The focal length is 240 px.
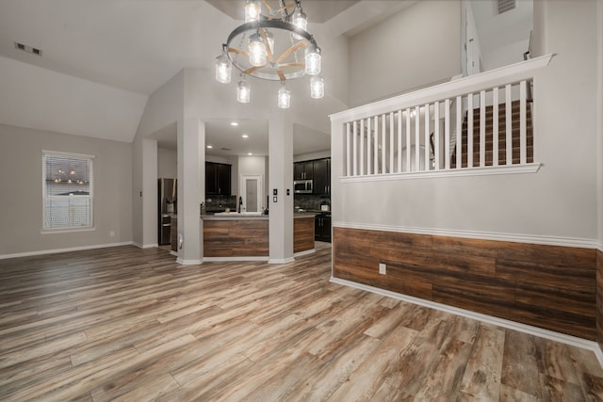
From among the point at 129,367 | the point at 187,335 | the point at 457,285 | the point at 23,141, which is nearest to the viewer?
the point at 129,367

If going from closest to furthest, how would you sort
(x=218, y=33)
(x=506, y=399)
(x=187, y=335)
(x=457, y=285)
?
(x=506, y=399)
(x=187, y=335)
(x=457, y=285)
(x=218, y=33)

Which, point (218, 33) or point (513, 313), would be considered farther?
point (218, 33)

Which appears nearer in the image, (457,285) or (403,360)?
(403,360)

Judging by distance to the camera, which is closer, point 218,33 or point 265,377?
point 265,377

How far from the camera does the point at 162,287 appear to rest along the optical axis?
127 inches

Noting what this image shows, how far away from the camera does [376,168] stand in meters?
3.06

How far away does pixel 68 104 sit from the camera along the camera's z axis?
5.07 metres

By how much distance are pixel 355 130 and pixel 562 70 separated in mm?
1933

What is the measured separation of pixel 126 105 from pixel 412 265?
6685 mm

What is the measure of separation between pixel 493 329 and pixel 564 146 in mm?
1672

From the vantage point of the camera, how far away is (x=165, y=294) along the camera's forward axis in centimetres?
300

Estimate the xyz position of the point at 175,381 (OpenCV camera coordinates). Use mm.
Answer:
(-792, 1139, 1537)

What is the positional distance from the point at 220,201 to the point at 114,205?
2982 millimetres

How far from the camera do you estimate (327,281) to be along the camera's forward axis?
3467 millimetres

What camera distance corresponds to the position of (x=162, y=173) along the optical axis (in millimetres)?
6867

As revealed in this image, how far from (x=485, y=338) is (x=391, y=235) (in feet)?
4.12

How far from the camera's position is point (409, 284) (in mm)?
2814

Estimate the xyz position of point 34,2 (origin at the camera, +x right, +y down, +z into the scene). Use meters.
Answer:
(-3.50, -2.60, 3.19)

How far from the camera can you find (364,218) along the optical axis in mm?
3205

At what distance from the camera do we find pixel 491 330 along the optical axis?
7.07 feet

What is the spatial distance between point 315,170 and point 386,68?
10.6 ft

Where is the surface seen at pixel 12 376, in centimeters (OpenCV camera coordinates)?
(-188, 114, 159)
